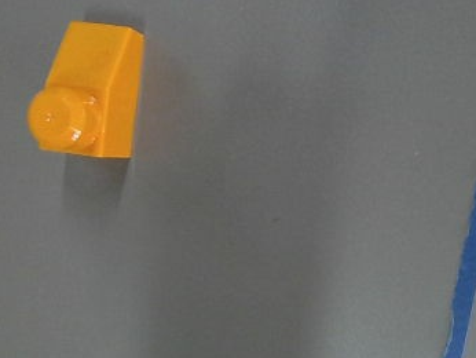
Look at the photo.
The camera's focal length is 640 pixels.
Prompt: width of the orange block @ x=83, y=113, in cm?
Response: approx. 4 cm

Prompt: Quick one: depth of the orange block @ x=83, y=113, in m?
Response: approx. 0.28 m

